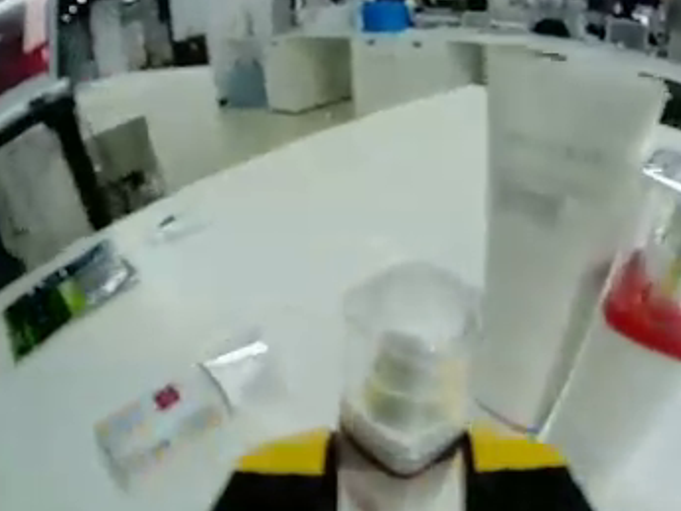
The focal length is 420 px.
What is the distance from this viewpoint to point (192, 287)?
1.129ft

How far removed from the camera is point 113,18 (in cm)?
406.7

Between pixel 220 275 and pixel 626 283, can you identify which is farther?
pixel 220 275

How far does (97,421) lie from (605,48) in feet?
10.169

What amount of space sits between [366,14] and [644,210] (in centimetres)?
311.4

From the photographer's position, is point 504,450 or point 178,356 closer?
point 504,450

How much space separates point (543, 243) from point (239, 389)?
19.1cm

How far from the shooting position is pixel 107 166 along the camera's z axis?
5.791 ft

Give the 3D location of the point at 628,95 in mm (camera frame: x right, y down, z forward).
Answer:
(77, -44, 86)

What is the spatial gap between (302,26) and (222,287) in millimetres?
3691

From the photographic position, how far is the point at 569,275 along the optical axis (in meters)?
0.116

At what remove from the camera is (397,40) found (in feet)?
8.024

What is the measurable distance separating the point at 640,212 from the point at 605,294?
2.9 centimetres

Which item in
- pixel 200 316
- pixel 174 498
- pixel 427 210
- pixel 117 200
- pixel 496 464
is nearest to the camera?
pixel 496 464

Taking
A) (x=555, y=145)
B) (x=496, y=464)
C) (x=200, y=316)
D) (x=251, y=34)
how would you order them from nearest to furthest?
(x=496, y=464) → (x=555, y=145) → (x=200, y=316) → (x=251, y=34)

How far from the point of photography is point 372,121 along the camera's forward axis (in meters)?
0.701

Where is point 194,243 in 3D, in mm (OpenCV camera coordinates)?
(-150, -12, 406)

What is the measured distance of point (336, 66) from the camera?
140.88 inches

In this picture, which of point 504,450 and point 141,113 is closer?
point 504,450

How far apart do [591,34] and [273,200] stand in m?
3.679

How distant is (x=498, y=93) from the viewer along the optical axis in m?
0.115

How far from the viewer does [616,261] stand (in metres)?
0.104

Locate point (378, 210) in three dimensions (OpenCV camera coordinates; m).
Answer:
(0.038, -0.046, 0.420)
